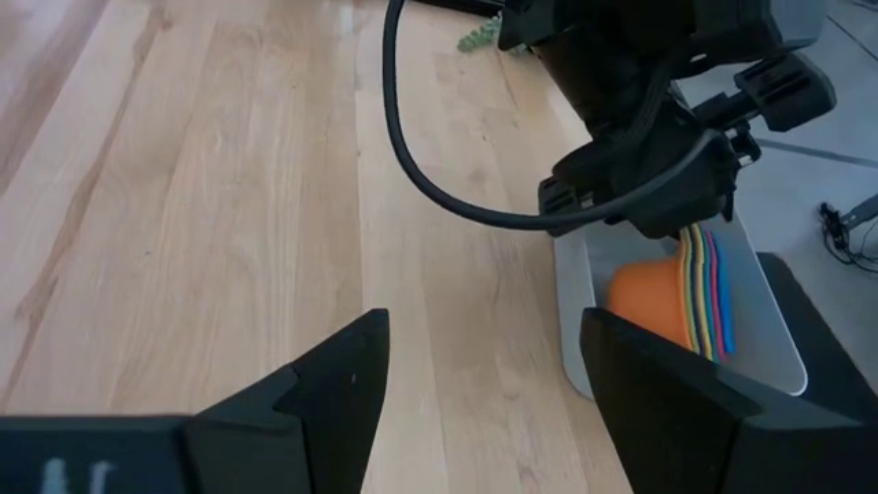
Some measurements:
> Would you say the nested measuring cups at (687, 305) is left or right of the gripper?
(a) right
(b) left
a
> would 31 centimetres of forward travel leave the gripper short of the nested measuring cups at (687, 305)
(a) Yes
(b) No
b
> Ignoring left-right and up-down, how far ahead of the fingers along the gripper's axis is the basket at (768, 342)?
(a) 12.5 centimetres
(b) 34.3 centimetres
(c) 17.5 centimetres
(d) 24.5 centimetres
c
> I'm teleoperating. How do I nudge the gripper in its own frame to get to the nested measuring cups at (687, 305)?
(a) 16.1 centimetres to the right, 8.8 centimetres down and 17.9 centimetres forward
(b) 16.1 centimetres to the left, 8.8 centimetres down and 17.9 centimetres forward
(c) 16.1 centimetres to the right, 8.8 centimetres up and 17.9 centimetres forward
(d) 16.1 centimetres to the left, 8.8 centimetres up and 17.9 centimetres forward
a
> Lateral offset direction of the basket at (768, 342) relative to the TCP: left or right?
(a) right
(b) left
a
